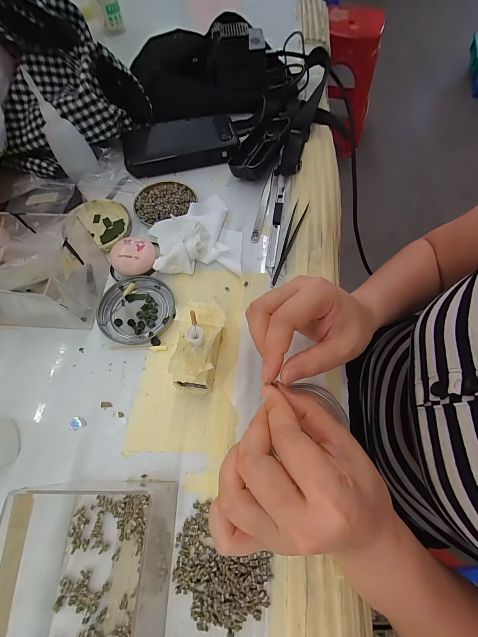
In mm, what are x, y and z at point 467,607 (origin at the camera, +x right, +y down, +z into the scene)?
(164, 208, 167)

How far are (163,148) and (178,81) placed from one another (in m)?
0.152

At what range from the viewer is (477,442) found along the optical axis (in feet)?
0.571

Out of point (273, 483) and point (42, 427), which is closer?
point (273, 483)

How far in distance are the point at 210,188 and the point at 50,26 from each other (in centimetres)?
23.3

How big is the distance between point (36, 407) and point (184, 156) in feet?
1.131

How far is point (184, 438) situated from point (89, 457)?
0.084 m

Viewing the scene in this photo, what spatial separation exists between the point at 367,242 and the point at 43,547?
208.7cm

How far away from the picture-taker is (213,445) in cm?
22.9

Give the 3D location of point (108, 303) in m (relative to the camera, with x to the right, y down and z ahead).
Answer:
(-0.142, -0.014, 0.297)

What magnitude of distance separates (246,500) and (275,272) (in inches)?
9.16

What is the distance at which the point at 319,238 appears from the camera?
326 mm

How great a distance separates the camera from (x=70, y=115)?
35.2 centimetres

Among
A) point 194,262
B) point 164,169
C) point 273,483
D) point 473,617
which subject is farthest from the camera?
point 164,169

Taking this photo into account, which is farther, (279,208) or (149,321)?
(279,208)

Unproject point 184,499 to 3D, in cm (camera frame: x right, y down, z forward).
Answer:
(-4.5, 15.1, 21.0)

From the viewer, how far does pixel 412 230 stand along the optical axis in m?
1.827

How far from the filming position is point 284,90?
0.426 meters

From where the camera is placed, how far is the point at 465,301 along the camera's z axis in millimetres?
209

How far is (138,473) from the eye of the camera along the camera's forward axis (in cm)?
22.1

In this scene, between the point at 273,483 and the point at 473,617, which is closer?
the point at 273,483

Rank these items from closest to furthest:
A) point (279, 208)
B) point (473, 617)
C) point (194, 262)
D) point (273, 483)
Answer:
point (273, 483), point (473, 617), point (194, 262), point (279, 208)

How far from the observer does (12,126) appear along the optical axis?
0.368 m
